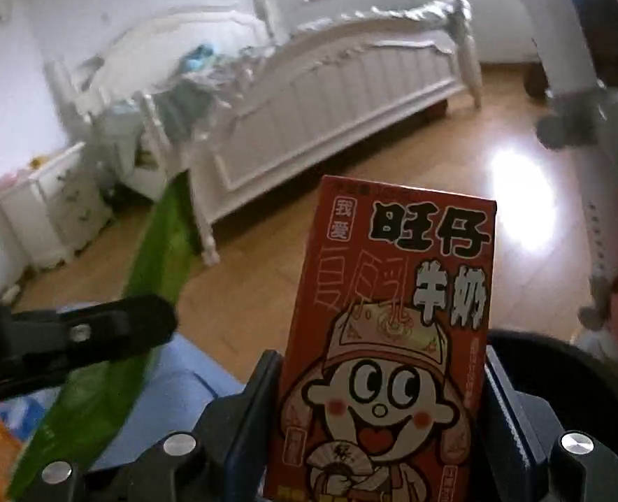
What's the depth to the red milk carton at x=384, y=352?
about 10.1 centimeters
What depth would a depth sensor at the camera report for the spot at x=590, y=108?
about 41.8 centimeters
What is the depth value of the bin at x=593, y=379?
about 27.0 centimeters
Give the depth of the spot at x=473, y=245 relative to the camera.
about 10.5 centimeters
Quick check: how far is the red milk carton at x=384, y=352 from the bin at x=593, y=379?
about 27.2 centimeters
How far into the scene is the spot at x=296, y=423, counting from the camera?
about 10.0 centimeters
